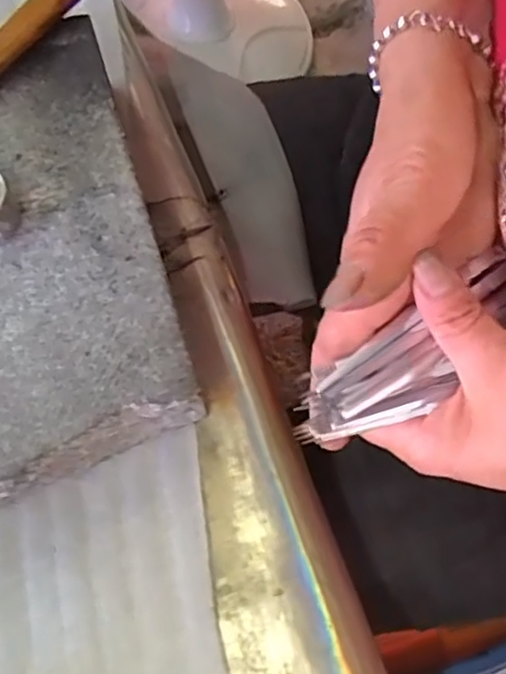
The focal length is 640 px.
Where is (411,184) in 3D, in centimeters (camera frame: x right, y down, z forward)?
(5.4, -5.2, 22.2)

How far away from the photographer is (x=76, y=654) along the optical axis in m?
0.286

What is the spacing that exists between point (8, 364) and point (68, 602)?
0.114 metres

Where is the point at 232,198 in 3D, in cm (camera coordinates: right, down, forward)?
(-1.5, -9.8, 46.7)

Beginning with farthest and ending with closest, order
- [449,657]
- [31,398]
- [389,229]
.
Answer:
[449,657] > [31,398] > [389,229]

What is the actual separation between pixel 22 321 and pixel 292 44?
0.989m

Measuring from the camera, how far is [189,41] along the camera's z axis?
1.062 meters

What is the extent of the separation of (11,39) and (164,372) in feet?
0.641

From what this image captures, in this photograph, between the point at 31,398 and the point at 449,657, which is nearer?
the point at 31,398

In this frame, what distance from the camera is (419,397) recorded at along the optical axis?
0.851ft

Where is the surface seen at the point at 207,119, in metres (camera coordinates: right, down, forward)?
(-0.035, -0.167, 0.507)

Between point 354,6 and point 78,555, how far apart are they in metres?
1.125

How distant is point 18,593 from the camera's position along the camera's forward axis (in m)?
0.297

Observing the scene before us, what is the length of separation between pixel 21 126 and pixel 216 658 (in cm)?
27.4

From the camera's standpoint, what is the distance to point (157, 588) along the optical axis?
29.4 cm

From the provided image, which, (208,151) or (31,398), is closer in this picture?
(31,398)

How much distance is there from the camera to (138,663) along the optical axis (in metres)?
0.283

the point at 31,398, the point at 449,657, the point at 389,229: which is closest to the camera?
the point at 389,229

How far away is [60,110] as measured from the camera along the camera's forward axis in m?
0.335

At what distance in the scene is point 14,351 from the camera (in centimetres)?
28.3

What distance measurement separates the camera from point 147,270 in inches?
11.77

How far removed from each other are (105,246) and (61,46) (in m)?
0.127
